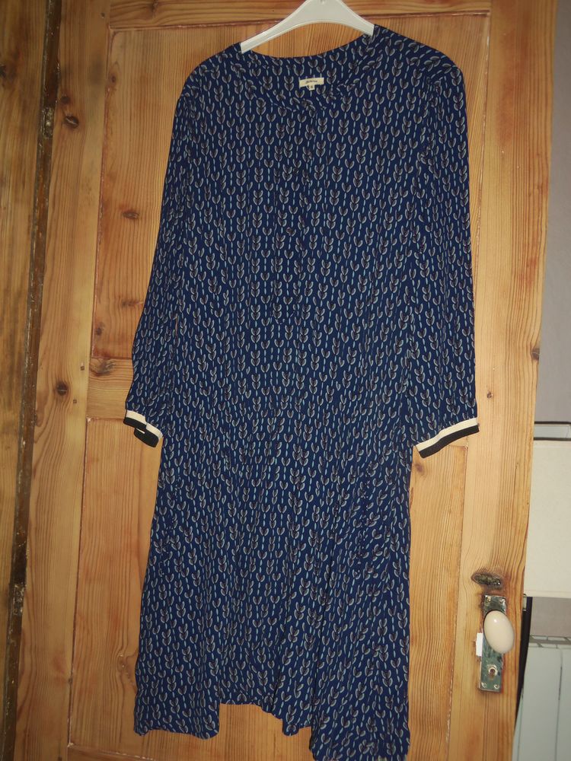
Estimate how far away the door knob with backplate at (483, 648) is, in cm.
89.9
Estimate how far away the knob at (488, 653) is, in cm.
89.9
